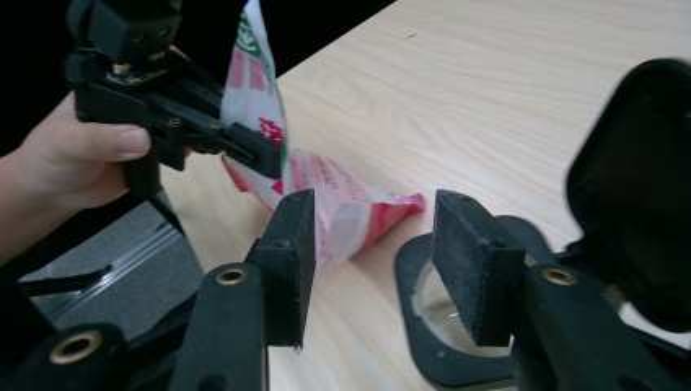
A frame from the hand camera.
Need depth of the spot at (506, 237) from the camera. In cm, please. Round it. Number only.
8

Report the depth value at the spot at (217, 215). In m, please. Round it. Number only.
0.36

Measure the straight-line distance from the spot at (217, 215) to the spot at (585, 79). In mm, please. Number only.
386

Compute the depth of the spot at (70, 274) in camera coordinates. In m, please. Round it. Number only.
1.25

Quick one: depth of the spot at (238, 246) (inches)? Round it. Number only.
13

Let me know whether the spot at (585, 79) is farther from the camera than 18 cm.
Yes

